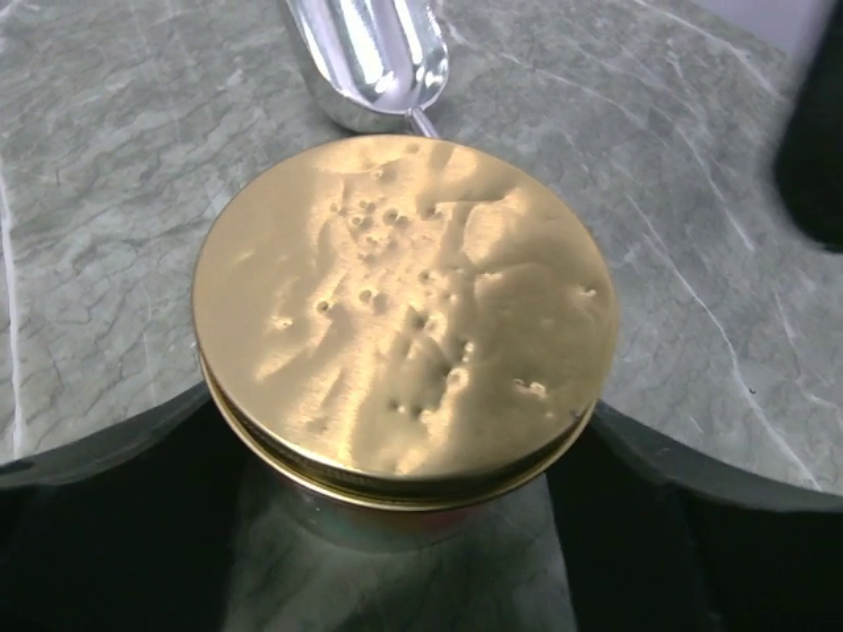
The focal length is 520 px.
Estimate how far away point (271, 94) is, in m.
0.229
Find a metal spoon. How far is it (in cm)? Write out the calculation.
Location: (373, 55)
Opposite edges: (300, 69), (448, 69)
Size in pixels = 448 − 300 = 148 px
Physical size ≈ 5.8 cm
Distance from the camera = focal length × physical size / size in pixels = 520 × 5.8 / 148 = 20.4 cm
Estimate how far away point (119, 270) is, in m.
0.170
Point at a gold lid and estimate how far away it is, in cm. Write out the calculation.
Location: (405, 306)
Opposite edges: (193, 300), (614, 344)
Size in pixels = √((614 − 193)² + (344 − 300)²) = 423 px
Physical size ≈ 7.5 cm
Distance from the camera = focal length × physical size / size in pixels = 520 × 7.5 / 423 = 9.2 cm
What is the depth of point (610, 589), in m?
0.094
